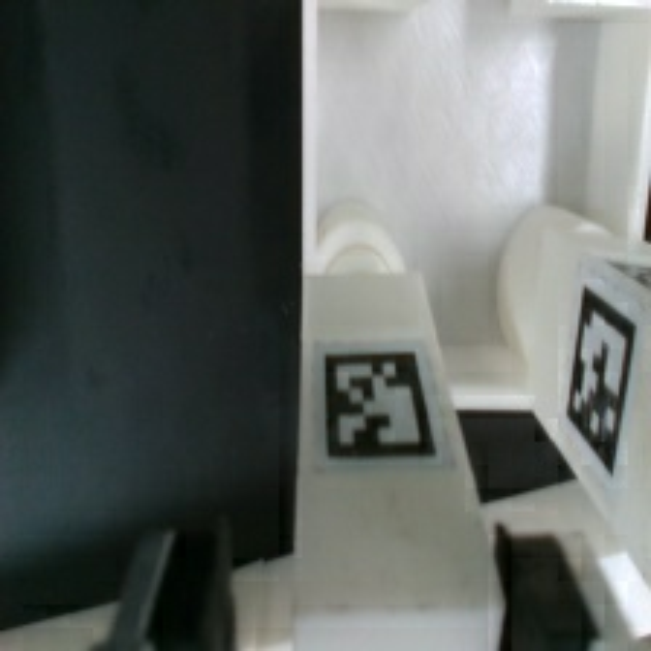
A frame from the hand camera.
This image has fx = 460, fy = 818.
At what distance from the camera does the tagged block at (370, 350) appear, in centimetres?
9.8 cm.

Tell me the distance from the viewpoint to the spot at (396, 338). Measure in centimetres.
10.0 cm.

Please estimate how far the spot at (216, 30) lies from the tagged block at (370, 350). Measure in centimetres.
9.0 cm.

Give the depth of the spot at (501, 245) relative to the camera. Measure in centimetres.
16.3 cm.

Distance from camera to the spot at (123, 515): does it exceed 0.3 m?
No.

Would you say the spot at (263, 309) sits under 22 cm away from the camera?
Yes.

